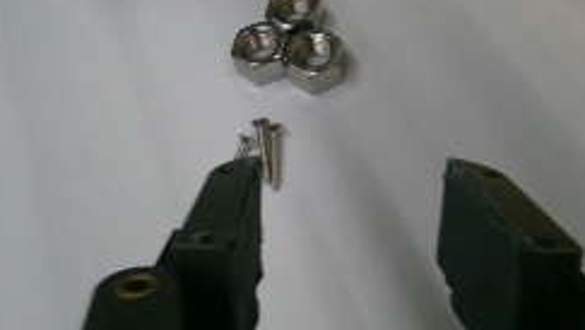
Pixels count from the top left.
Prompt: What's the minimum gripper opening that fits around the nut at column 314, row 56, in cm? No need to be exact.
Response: About 2 cm.

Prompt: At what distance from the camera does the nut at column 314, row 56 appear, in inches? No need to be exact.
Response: About 8 in.

